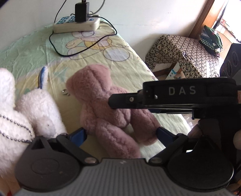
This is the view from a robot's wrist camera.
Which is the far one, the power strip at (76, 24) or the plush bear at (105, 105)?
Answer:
power strip
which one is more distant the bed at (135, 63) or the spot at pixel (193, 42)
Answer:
spot at pixel (193, 42)
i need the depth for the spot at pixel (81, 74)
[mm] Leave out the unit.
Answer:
141
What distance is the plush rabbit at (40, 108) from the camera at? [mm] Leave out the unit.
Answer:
101
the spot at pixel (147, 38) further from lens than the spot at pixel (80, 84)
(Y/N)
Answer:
Y
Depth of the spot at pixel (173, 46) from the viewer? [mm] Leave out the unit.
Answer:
612
